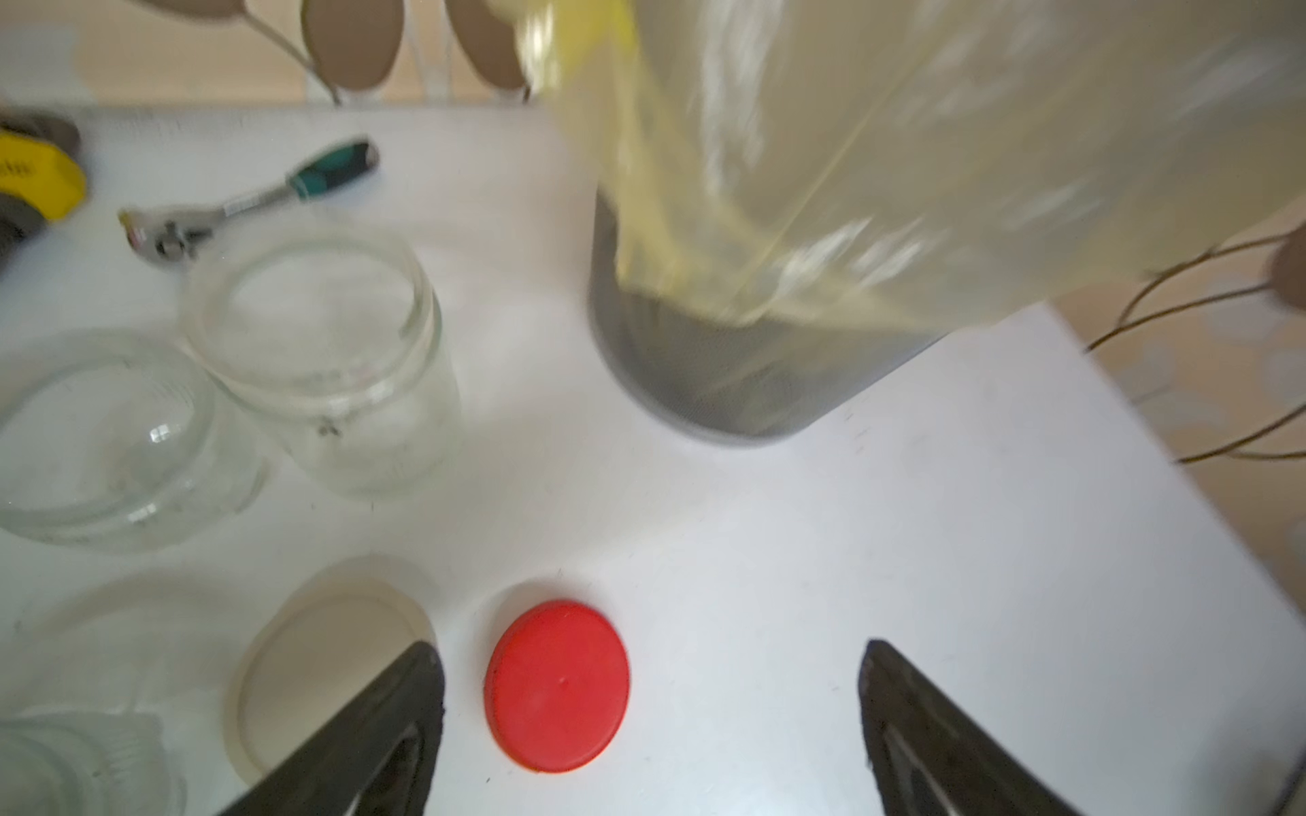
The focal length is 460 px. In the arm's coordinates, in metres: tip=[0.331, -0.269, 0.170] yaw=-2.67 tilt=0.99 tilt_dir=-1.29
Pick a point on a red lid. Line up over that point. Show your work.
Red lid: pixel (556, 684)
Where the gripper would land: (570, 668)
Gap right in the picture ~ -0.007 m
Gap up in the picture ~ -0.007 m
Picture right, in the arm's axes = (cos(yaw), sin(yaw)) = (cos(-2.67), sin(-2.67)) = (-0.891, -0.454)
Picture up, in the arm's axes = (-sin(yaw), cos(yaw)) = (0.454, -0.891)
Move = gap right * picture right + gap up * picture up = -0.007 * (-0.891, -0.454) + (-0.007) * (0.454, -0.891) = (0.003, 0.009) m
Target = tip + move = (0.331, -0.269) + (0.003, 0.009) = (0.334, -0.260) m
Distance to move = sqrt(0.003**2 + 0.009**2) = 0.009 m
Lined up already (within 0.02 m)? 0.009 < 0.02, so yes
